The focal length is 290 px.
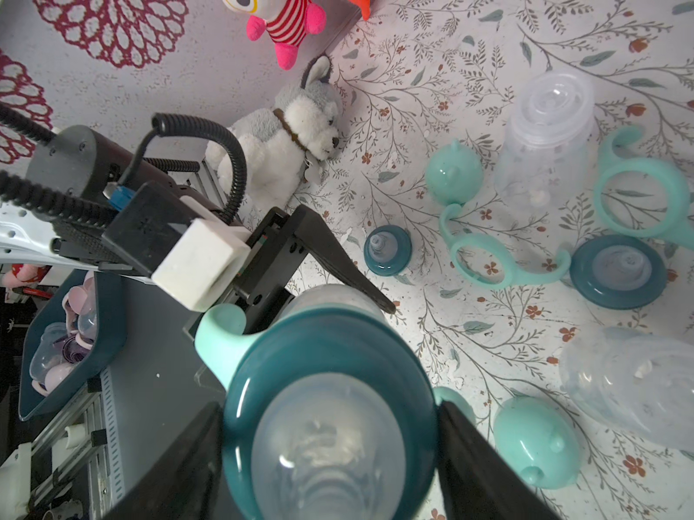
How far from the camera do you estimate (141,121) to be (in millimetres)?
543

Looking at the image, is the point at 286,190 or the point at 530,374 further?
the point at 286,190

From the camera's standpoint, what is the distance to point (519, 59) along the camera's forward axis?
15.38 inches

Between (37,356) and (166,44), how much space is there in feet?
2.431

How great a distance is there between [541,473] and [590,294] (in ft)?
0.522

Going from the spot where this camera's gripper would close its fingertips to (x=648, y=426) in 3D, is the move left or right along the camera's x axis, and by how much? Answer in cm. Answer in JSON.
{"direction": "right", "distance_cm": 17.4}

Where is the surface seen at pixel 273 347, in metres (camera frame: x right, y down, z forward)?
(-0.021, 0.023, 0.080)

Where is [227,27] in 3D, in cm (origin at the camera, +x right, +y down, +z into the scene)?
(-22.1, -40.0, 51.6)

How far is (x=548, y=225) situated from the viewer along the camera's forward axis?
337 mm

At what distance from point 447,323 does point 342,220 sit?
0.676ft

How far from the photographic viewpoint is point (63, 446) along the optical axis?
64.9 cm

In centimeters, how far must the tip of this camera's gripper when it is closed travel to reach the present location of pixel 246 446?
3.0

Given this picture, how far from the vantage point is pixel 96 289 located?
0.613 metres

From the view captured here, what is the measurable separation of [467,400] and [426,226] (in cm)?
19.9

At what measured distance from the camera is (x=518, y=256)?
34.3 centimetres

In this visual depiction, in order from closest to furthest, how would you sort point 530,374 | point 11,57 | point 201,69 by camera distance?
point 530,374, point 11,57, point 201,69

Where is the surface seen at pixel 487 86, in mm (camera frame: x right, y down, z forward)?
(188, -218, 401)

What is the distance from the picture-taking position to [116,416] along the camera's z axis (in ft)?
1.973

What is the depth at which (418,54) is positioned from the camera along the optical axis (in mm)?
462

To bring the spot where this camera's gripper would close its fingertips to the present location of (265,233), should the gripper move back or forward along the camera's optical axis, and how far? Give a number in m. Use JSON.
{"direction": "forward", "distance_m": 0.084}

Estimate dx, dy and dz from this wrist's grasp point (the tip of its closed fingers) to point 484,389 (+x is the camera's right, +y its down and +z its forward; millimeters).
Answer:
(154, 83, 233)

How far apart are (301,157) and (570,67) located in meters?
0.363

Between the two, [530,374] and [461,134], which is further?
[461,134]

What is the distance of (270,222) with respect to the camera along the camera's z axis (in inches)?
7.20

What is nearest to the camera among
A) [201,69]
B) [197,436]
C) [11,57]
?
[197,436]

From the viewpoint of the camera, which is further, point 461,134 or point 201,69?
point 201,69

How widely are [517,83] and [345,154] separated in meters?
0.249
